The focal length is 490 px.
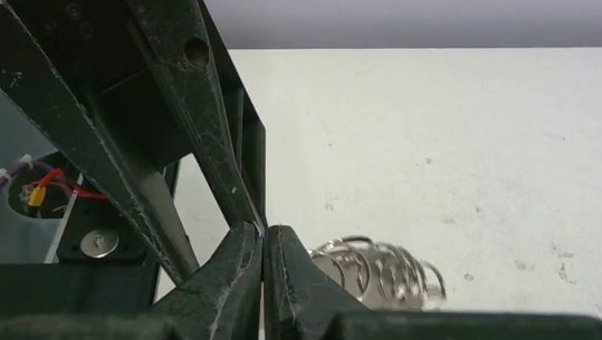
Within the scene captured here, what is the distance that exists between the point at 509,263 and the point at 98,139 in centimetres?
34.5

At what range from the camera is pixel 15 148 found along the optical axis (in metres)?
0.471

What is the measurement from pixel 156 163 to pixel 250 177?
0.039 meters

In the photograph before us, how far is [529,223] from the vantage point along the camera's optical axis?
431 millimetres

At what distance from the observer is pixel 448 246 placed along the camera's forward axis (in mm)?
406

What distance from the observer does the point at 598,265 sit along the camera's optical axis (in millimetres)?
399

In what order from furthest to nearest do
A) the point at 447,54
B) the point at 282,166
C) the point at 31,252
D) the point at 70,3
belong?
the point at 447,54, the point at 282,166, the point at 31,252, the point at 70,3

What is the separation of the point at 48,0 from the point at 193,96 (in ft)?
0.174

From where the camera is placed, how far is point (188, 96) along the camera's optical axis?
6.23 inches

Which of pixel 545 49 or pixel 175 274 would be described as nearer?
pixel 175 274

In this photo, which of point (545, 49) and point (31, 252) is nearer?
point (31, 252)

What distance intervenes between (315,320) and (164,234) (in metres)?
0.097

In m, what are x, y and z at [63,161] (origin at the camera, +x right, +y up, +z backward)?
(-0.232, 0.009, -0.459)

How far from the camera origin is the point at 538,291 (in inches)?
14.86

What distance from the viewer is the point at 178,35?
15.4cm

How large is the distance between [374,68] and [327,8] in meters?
0.112

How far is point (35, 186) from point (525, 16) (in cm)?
64.9

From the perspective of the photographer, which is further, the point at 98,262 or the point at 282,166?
the point at 282,166

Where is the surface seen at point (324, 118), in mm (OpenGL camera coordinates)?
(25, 56, -535)

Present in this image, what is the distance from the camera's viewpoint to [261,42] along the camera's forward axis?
26.79 inches

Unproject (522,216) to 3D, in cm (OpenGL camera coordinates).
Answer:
(19.4, -4.1, -43.6)

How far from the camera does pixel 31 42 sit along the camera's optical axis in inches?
5.59

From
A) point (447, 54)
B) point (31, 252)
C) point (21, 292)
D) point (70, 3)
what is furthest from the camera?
point (447, 54)
